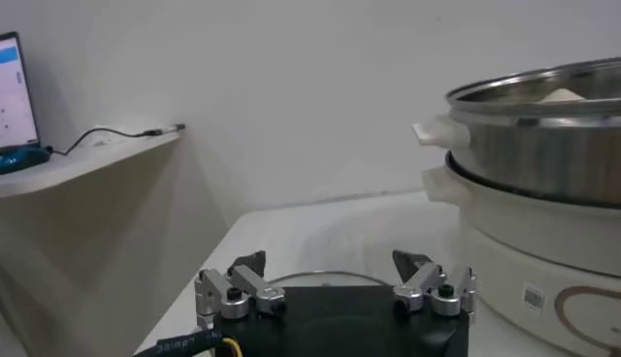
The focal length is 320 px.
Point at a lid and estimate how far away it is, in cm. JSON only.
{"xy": [317, 277], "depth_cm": 44.5}
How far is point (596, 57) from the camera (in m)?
0.556
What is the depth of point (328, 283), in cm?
42.3
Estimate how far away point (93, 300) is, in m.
0.924
